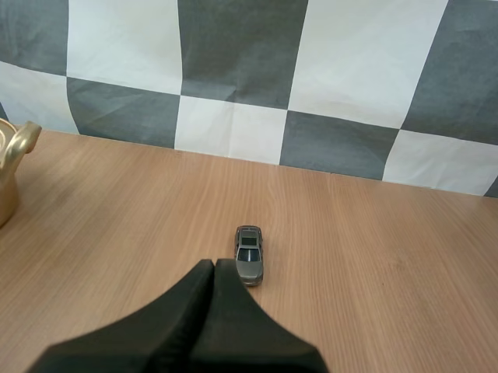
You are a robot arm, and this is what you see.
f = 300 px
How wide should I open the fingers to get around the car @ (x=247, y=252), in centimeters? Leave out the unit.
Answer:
2.4
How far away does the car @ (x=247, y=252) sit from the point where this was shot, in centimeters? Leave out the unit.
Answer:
27.1
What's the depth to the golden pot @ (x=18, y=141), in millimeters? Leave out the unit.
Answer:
239
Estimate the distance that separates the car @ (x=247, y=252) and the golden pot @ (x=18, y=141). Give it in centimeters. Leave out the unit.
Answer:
20.9
